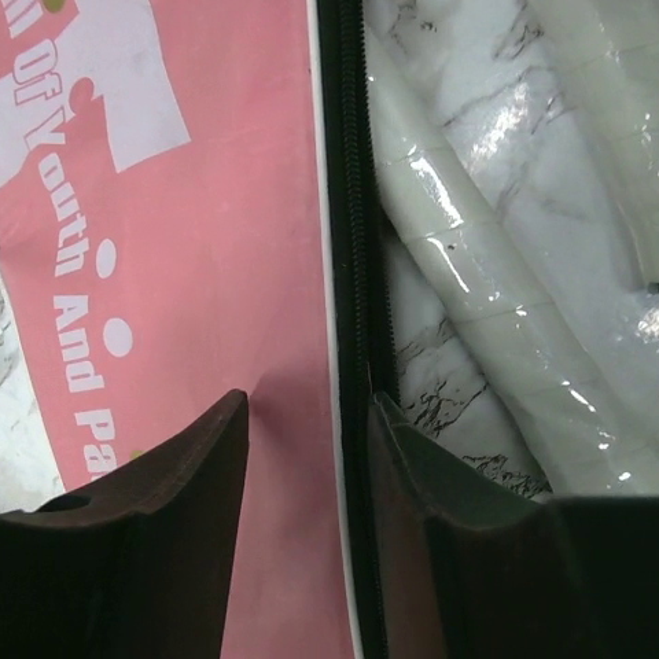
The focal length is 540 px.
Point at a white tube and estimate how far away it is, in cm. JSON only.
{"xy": [584, 440], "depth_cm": 14.0}
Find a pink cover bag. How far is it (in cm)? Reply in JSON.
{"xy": [148, 158], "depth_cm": 16.6}
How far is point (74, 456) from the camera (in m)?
0.209
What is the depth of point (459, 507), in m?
0.073
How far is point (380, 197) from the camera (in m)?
0.154
